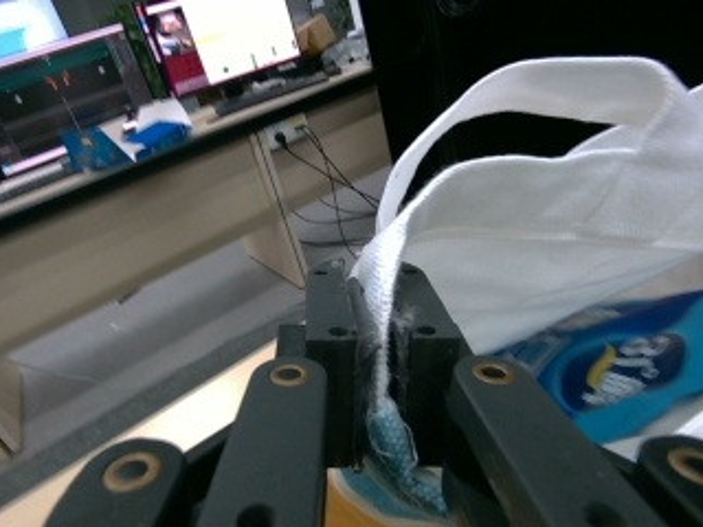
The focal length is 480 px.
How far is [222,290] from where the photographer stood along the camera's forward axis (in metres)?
2.19

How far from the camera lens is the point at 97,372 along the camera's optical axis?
1808 millimetres

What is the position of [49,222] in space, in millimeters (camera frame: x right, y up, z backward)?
(-927, 124, -1393)

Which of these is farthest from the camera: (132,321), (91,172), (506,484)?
(132,321)

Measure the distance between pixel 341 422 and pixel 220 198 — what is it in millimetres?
1667

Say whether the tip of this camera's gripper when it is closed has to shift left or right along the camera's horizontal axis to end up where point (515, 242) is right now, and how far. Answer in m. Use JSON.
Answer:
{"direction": "right", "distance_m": 0.052}

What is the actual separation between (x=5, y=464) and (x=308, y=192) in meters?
1.39

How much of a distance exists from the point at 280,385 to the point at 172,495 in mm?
20

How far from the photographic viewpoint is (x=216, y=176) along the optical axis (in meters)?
1.63

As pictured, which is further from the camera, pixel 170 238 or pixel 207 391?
pixel 170 238

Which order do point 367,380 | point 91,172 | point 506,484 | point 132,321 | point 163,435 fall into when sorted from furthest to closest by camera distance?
point 132,321 → point 91,172 → point 163,435 → point 367,380 → point 506,484

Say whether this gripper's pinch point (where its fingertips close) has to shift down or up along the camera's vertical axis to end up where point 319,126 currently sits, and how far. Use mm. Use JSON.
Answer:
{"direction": "up", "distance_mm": 526}

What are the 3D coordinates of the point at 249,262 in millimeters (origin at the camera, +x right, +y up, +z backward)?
(-526, 5, -2410)

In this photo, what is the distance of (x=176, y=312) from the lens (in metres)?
2.09

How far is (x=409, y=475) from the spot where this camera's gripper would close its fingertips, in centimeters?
4.3

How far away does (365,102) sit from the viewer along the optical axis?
1870 millimetres

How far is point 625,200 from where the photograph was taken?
160mm

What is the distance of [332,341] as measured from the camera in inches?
3.04

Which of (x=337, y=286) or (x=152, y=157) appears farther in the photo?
(x=152, y=157)

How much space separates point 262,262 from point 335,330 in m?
2.22

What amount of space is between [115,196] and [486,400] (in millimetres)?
1620

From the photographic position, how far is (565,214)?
162mm

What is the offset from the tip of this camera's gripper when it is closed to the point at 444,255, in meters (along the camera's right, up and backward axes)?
(0.028, 0.009, -0.051)

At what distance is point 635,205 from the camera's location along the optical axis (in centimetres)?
16.0

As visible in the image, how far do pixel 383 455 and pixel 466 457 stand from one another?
1.6cm

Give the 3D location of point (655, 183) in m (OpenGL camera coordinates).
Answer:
(0.097, 0.026, -0.158)
